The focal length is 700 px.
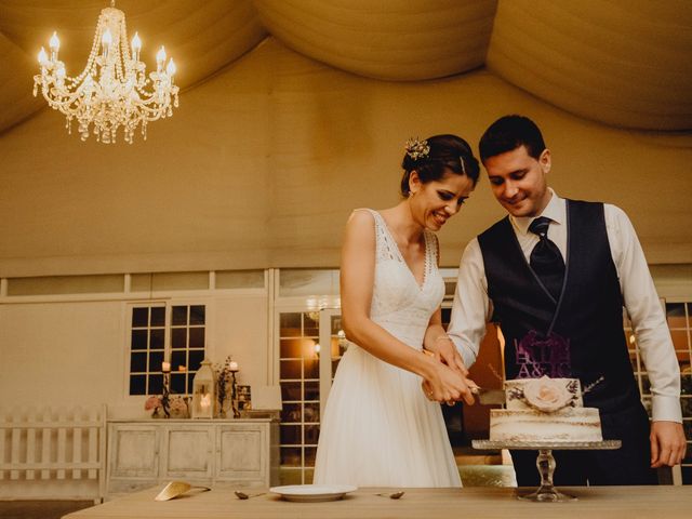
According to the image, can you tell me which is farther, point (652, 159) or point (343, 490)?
point (652, 159)

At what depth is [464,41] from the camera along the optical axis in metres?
6.77

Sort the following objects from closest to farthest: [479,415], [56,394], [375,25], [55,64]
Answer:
[55,64] < [375,25] < [56,394] < [479,415]

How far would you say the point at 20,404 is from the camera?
752cm

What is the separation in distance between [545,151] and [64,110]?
4.23m

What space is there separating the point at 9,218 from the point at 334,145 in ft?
12.1

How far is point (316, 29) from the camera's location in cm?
688

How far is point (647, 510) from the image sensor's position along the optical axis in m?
1.36

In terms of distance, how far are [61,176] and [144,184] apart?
3.11 ft

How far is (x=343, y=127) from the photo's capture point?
7594 millimetres

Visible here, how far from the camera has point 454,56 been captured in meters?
7.04

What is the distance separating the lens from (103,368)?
7.52 m

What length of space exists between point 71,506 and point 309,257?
10.9 ft

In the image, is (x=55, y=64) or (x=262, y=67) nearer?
(x=55, y=64)

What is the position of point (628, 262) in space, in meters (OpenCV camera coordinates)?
(0.84, 0.01, 2.07)

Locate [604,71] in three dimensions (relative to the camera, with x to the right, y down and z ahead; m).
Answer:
(2.19, -1.59, 5.95)

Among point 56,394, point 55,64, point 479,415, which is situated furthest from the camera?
point 479,415

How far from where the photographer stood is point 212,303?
24.7ft

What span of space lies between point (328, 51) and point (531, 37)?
2.14 meters

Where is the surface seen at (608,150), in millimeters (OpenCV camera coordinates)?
(2682, -1112, 7180)

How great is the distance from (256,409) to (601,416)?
5244mm

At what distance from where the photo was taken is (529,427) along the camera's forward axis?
5.07 ft

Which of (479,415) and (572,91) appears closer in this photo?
(572,91)
